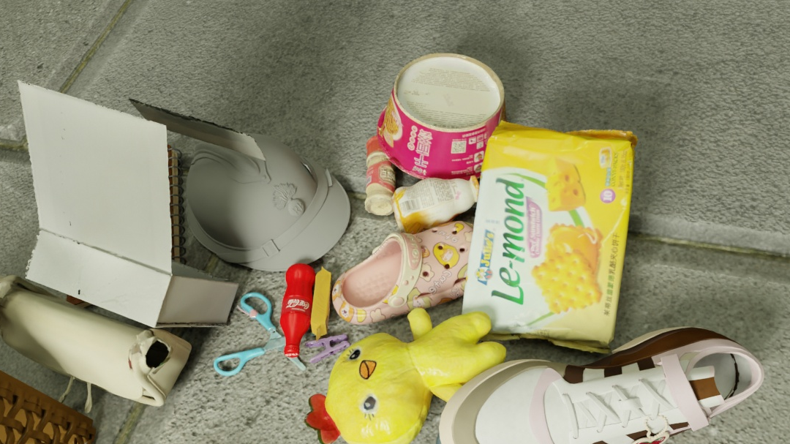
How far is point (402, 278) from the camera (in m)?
0.729
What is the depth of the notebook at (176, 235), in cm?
93.1
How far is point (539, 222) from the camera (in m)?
0.685
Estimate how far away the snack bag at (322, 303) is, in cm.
79.2
